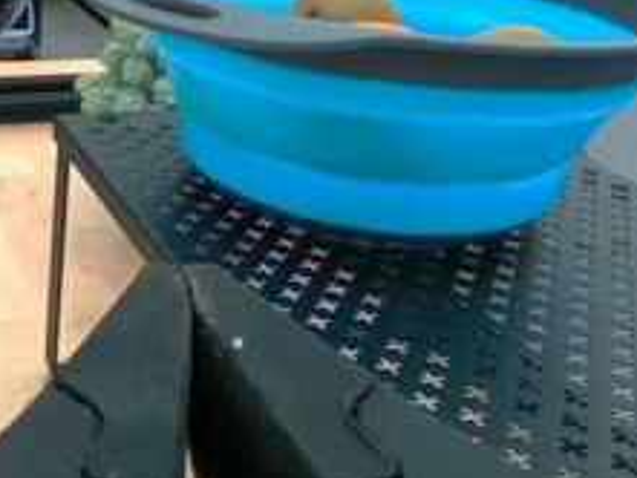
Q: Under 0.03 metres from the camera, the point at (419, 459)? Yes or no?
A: No.
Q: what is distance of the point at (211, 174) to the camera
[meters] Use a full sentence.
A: The distance between the lens and the point at (211, 174) is 0.339 metres.
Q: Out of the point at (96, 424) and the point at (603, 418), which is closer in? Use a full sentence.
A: Of the point at (96, 424) and the point at (603, 418), nearest the camera position is the point at (96, 424).
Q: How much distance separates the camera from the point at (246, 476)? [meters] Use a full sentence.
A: Measured from the camera, the point at (246, 476) is 0.079 metres away.
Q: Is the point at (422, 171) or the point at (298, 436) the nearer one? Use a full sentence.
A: Of the point at (422, 171) and the point at (298, 436), the lower depth value goes to the point at (298, 436).
